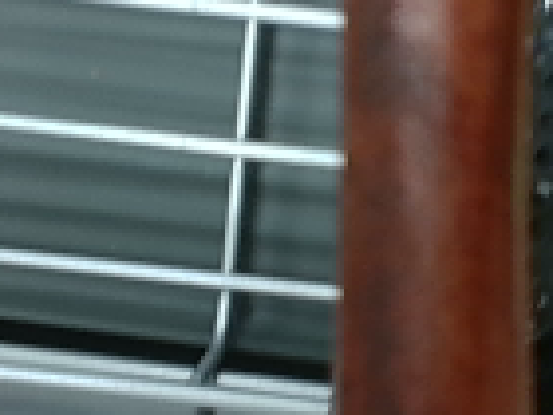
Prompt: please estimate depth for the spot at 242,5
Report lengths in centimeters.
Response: The depth is 26.0 centimeters.

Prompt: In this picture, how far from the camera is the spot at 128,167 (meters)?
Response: It's about 0.285 meters away.

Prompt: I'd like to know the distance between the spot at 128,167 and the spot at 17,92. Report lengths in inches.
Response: About 1.2 inches, straight-line.

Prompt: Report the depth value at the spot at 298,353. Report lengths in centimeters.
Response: 28.0 centimeters, roughly.

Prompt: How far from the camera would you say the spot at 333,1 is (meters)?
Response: Approximately 0.271 meters.

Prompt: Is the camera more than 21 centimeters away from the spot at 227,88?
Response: yes

